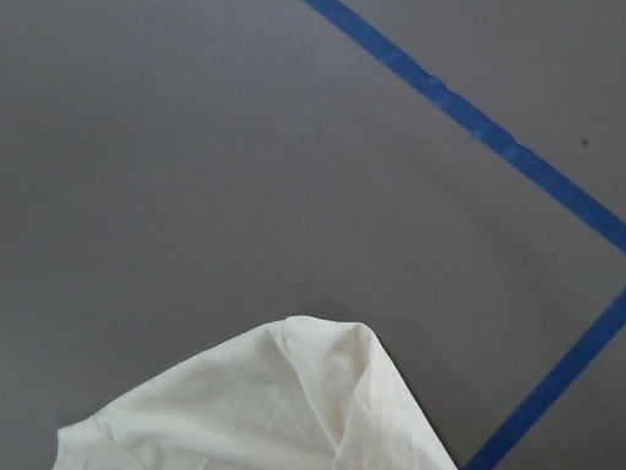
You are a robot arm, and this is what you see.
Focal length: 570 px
So how far is the spot at pixel (349,277) from the spot at pixel (321,103)? (Unit: cm)
approximately 8.2 cm
Could you estimate how far the spot at pixel (372,235) is from the camera? (Unit: cm)
approximately 26.3 cm
Taking depth into account, what's the distance between the spot at pixel (518,359) and the spot at pixel (372,235)? (Unit: cm)
approximately 8.5 cm
